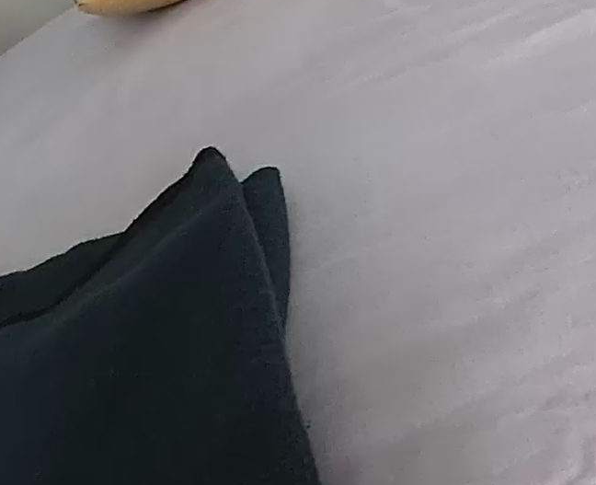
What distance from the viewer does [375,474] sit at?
0.144 metres

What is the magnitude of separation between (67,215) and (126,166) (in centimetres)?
5.0

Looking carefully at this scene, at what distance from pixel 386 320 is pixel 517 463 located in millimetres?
65

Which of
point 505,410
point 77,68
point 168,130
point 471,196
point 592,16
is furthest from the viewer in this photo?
point 77,68

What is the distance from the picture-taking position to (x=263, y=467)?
0.135 metres

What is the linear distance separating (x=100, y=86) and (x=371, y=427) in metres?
0.487

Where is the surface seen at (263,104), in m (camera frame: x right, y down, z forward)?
(-0.019, -0.084, 0.338)

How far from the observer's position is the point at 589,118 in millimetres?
215

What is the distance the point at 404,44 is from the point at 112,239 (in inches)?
7.92

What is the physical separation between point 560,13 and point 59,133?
420mm

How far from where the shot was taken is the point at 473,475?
0.438 feet

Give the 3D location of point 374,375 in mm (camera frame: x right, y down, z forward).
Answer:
(24, 40, 168)

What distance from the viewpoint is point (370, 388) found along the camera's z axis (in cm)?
16.5

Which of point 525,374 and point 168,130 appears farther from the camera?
point 168,130

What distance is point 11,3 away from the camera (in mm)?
2006

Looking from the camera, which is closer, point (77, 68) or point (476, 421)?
point (476, 421)

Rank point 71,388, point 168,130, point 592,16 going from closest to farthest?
point 71,388 < point 592,16 < point 168,130

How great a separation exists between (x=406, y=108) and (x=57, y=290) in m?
0.194

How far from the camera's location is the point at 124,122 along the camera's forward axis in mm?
423

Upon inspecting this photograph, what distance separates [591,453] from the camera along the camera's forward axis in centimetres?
12.4

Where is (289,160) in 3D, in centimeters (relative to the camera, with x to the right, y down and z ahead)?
(-0.4, -4.0, 27.7)

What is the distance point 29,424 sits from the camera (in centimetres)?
17.5

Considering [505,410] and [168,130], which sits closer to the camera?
[505,410]
